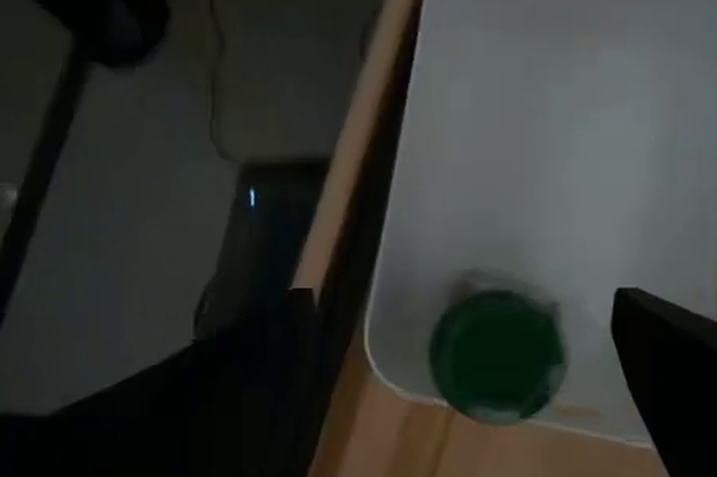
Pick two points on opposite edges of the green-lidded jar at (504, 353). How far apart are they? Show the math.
Physical size ≈ 4.4 cm
Endpoints: (437, 320), (561, 382)
Apparent size = √((561 − 437)² + (382 − 320)²) = 139 px
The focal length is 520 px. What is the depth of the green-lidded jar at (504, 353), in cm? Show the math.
Depth = focal length × physical size ÷ apparent size = 520 × 4.4 ÷ 139 = 16.5 cm
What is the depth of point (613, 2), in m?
0.24
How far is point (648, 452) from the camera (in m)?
0.26
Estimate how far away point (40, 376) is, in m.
1.19
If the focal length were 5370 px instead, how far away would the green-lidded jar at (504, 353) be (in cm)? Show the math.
Depth = focal length × physical size ÷ apparent size = 5370 × 4.4 ÷ 139 = 170.0 cm
